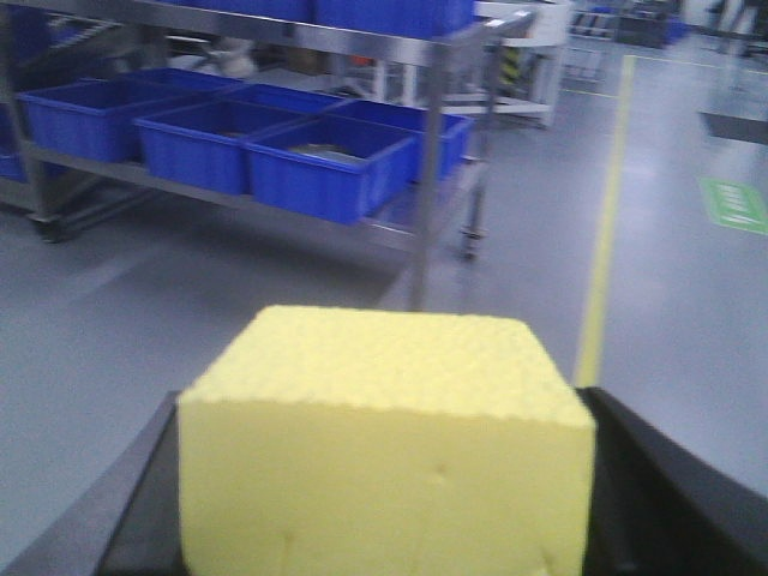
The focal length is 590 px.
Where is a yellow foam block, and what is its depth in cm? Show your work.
Pixel: (385, 444)
Opposite edges: (180, 441), (594, 441)
Apparent span = 594 - 180 = 414 px
Physical span ~ 5.4 cm
Distance from the camera = focal length * physical span / apparent span = 590 * 5.4 / 414 = 7.7 cm
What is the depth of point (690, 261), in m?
2.43
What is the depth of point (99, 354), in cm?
171.2
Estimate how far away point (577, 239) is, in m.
2.55
